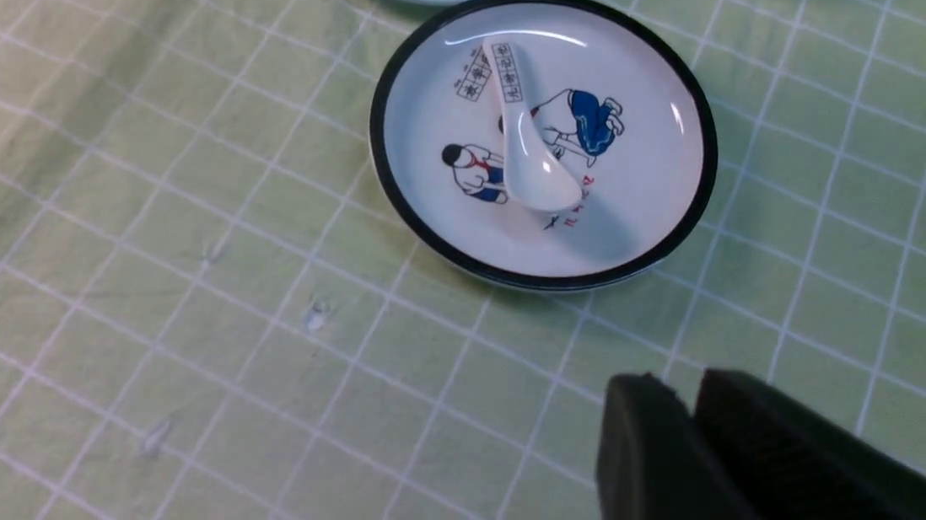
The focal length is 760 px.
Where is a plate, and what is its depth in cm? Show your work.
Pixel: (624, 114)
Edge pixels: (369, 129), (717, 152)
Size in pixels = √((717 − 369)² + (152 − 129)²) = 349 px
Actual size ≈ 18.9 cm
Distance from the camera = focal length × actual size ÷ size in pixels = 760 × 18.9 ÷ 349 = 41.2 cm
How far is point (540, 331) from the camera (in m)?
0.40
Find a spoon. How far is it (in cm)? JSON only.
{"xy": [545, 188], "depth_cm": 40.3}
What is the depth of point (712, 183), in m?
0.41
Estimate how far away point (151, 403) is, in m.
0.38
